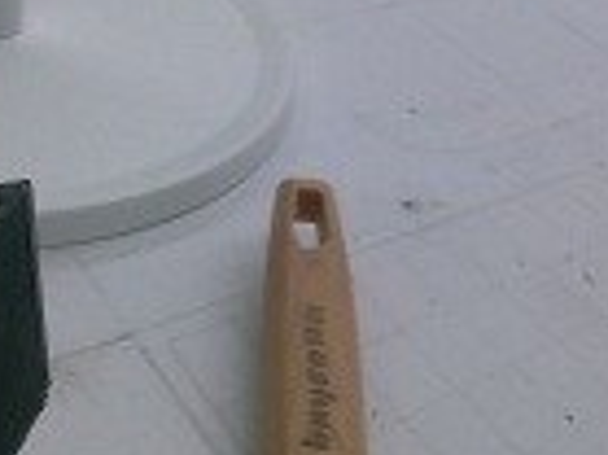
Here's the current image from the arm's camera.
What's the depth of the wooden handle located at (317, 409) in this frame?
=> 201 millimeters
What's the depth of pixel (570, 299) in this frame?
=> 278 millimeters
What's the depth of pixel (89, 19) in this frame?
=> 336 millimeters
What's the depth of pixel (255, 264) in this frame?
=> 266 millimeters
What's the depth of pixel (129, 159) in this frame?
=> 275 millimeters
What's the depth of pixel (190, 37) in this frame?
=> 340 millimeters
